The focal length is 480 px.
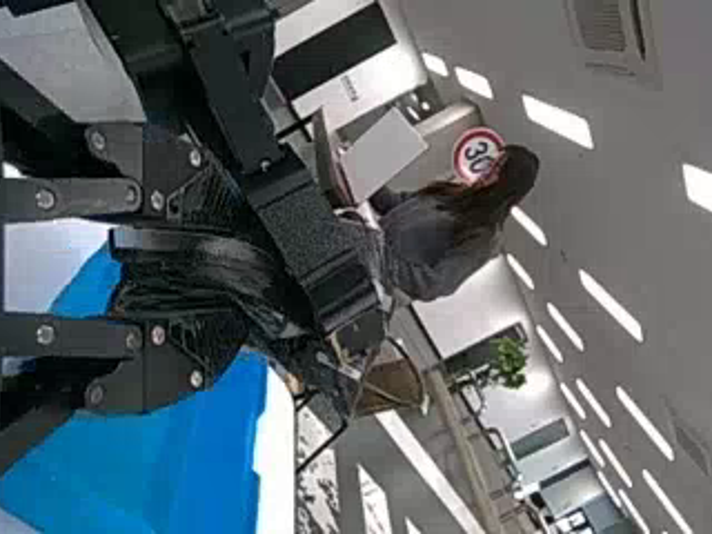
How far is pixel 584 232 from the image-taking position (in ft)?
15.269

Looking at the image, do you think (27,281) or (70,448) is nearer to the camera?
(70,448)

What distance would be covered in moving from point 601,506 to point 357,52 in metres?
8.286

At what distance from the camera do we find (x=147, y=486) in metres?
0.458

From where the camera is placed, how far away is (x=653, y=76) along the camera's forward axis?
105.91 inches

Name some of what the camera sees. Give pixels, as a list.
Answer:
- glossy black packet [203,268]

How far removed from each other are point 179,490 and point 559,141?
14.742 ft

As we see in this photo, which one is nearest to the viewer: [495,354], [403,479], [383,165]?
[383,165]

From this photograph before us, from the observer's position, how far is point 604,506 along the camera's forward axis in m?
7.766

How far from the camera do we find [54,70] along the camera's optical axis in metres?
2.347

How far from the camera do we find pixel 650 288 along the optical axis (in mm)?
3911

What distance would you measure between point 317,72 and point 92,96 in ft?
15.678

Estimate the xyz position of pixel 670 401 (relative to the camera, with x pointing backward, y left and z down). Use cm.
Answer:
(-452.3, -316.0, 135.7)

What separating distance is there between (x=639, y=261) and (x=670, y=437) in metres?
2.373

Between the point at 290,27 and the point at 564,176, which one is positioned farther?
the point at 290,27

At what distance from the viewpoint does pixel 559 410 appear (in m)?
7.989

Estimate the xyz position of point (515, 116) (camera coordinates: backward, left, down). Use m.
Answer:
(-4.939, -1.683, -1.590)

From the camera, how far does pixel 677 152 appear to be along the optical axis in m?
2.792
